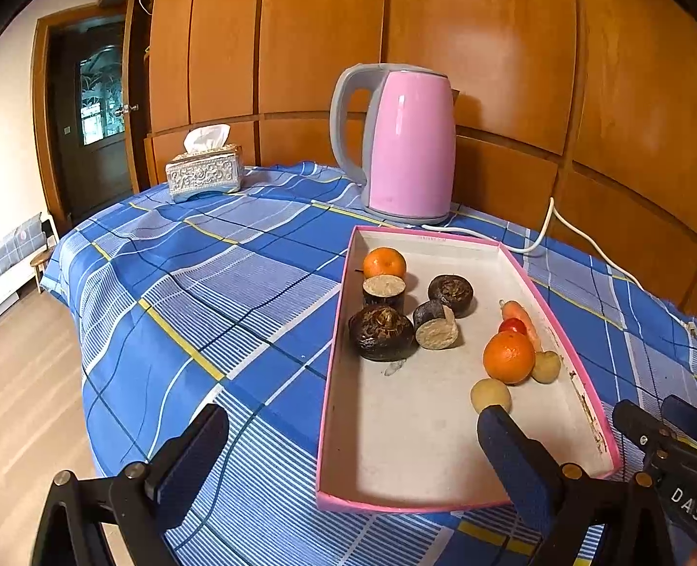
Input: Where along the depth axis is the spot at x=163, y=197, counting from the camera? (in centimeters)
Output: 62.4 cm
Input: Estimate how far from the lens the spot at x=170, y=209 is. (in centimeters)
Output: 54.1 cm
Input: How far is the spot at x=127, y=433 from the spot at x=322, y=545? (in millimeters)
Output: 201 mm
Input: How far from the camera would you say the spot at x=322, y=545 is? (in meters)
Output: 0.113 m
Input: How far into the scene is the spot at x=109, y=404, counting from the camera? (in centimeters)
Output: 20.4 cm
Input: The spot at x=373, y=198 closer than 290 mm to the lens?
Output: No
